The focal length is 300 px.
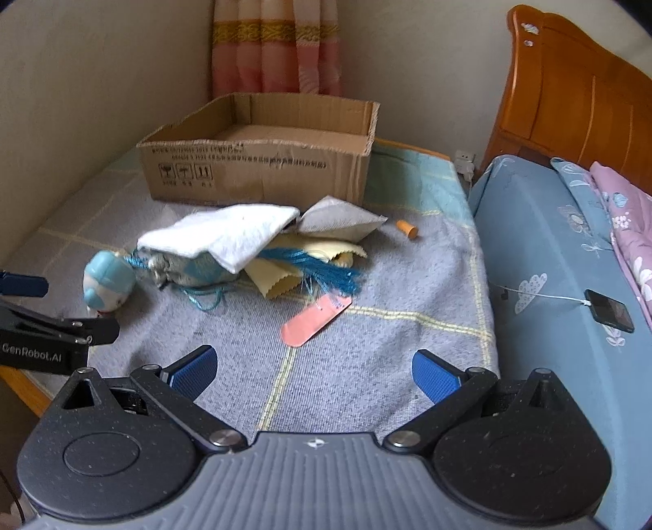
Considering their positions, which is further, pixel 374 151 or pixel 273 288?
pixel 374 151

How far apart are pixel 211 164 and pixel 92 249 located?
0.544 ft

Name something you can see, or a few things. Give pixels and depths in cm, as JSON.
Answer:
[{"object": "white cloth", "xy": [228, 236], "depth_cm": 20.8}, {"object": "grey pouch", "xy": [338, 222], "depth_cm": 25.8}, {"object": "pink strip", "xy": [316, 320], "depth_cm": 22.7}, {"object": "open cardboard box", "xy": [261, 175], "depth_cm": 28.2}]

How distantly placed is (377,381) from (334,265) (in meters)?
0.101

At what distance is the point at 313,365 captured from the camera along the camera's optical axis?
0.202 metres

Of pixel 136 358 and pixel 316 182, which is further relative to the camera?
pixel 316 182

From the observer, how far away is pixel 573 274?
1.512ft

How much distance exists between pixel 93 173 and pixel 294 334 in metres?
0.471

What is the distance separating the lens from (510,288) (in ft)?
2.232

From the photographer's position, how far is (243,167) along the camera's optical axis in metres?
0.279

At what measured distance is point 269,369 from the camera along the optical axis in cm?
19.9

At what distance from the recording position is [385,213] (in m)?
0.325

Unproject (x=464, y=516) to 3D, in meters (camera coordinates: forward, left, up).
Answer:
(0.033, -0.024, -0.038)

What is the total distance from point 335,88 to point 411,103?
365mm

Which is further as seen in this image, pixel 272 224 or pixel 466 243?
pixel 466 243

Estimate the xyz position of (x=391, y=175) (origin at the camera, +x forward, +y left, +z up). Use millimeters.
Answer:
(388, -101, 142)

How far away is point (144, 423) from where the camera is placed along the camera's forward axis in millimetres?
56

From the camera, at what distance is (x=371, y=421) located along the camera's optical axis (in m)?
0.172
